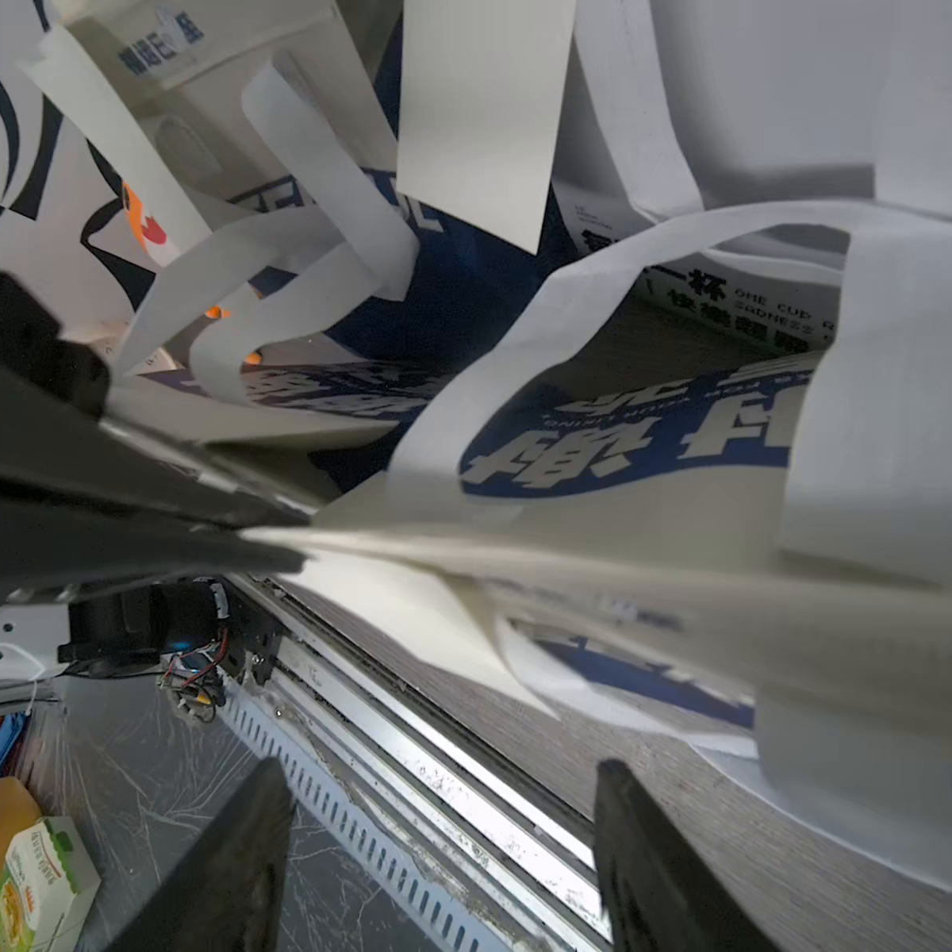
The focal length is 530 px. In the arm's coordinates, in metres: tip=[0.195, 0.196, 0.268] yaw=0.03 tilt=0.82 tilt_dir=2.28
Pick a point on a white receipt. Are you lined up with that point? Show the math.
White receipt: at (487, 54)
Spot straight below the gripper: (712, 633)
Offset right in the image ≈ -0.020 m
Offset up in the image ≈ 0.187 m
Image right, in the arm's axes = (cos(yaw), sin(yaw)) = (cos(0.03), sin(0.03)) = (1.000, 0.030)
Image up, in the arm's axes = (-sin(yaw), cos(yaw)) = (-0.030, 1.000)
Move = offset right · image right + offset up · image up = -0.020 · (1.000, 0.030) + 0.187 · (-0.030, 1.000) = (-0.026, 0.186) m
New position = tip + move = (0.195, 0.196) + (-0.026, 0.186) = (0.169, 0.382) m
Length of the move = √((-0.026)² + 0.186²) = 0.188 m
Lined up (within 0.02 m)? 0.188 ≥ 0.02, so no
